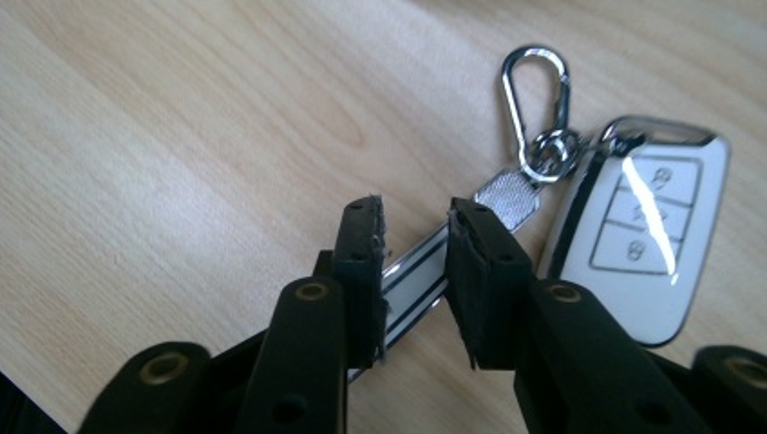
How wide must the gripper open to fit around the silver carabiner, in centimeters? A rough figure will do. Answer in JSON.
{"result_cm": 2}
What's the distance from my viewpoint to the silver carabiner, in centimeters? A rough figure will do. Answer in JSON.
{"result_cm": 12}
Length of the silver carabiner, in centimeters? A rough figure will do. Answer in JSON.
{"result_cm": 5}
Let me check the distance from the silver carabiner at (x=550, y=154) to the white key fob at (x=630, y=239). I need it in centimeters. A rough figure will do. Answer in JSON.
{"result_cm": 3}
